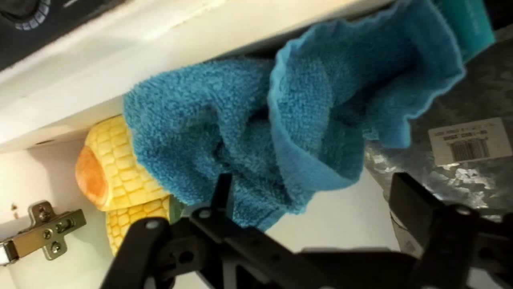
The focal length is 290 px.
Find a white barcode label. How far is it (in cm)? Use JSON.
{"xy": [471, 140], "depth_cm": 23.3}
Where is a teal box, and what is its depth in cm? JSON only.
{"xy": [467, 28], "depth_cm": 12.0}
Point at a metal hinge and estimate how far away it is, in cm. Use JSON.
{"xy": [50, 235], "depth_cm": 24.2}
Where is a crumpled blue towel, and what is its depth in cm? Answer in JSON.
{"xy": [240, 132], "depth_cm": 14.2}
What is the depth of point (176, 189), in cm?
16.1
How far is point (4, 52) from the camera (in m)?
0.136
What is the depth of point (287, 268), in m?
0.078
